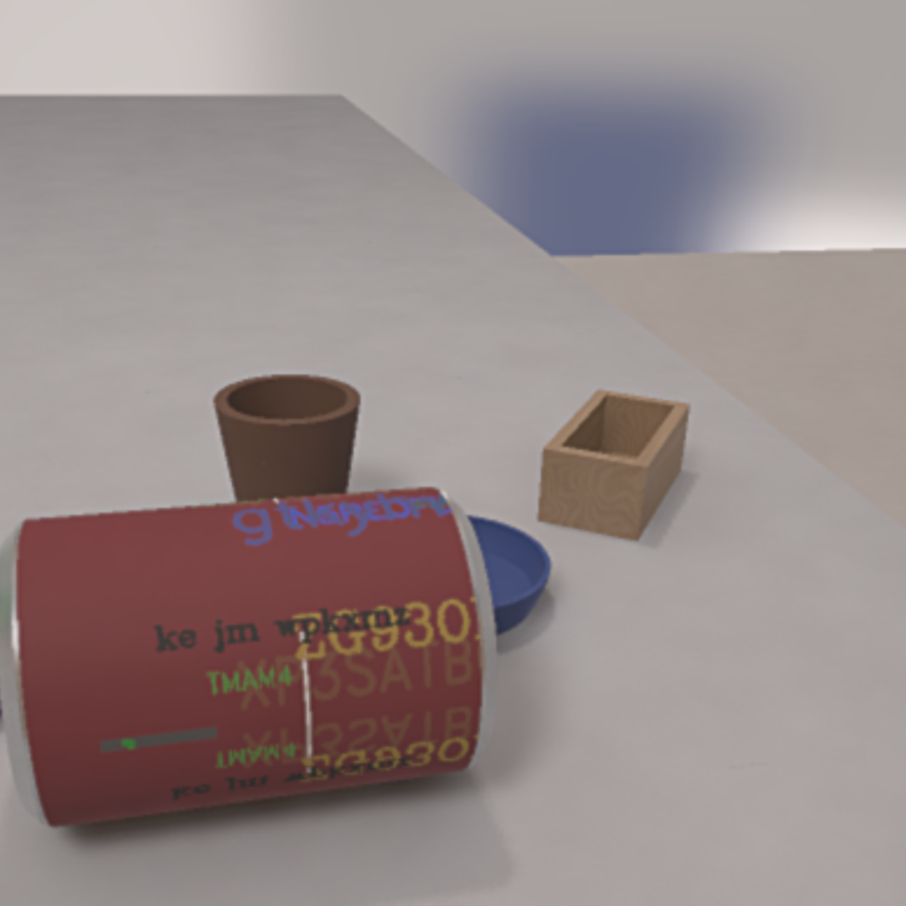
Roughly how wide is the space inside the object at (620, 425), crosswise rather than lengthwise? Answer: 0.03 meters
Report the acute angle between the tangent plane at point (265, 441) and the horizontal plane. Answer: 82°
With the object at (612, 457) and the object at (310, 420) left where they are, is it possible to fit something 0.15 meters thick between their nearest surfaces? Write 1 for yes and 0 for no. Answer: 0
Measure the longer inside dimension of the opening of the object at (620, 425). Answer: 0.06 meters
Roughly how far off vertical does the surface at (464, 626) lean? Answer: 32°
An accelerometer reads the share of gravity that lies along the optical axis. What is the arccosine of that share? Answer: 68°
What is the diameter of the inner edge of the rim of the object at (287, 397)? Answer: 0.04 meters
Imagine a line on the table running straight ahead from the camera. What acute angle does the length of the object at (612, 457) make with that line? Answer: 22°
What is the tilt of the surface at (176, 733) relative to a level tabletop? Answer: 84°
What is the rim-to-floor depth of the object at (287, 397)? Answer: 0.05 meters
